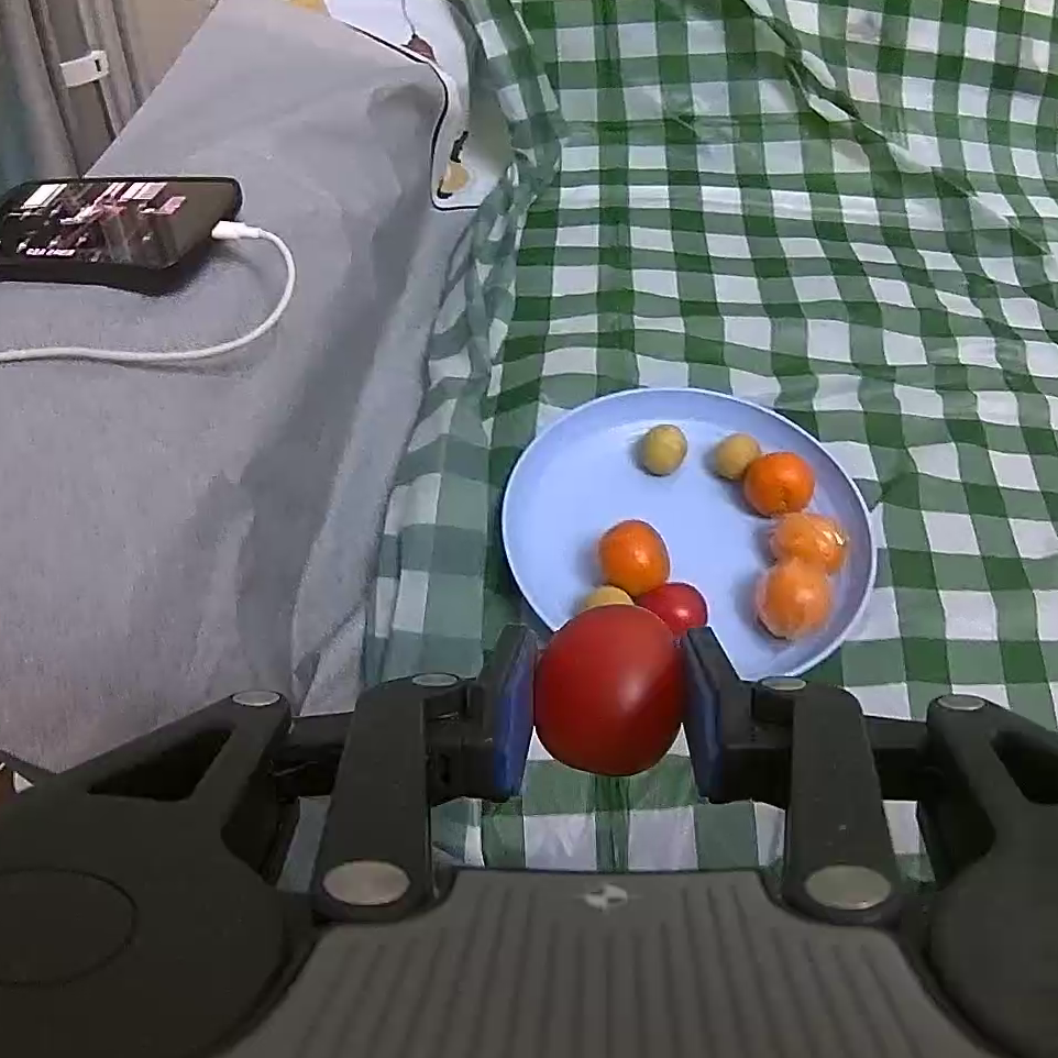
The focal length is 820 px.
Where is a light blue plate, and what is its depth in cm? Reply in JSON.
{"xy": [576, 484], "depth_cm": 45.0}
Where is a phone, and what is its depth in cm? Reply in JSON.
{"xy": [142, 237], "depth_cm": 31.7}
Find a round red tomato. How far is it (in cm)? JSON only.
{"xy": [607, 673], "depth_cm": 12.8}
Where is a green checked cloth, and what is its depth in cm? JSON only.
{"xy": [937, 112], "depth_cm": 69.1}
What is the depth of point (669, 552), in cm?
43.1
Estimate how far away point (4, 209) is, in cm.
33.3
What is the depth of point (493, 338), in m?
0.528
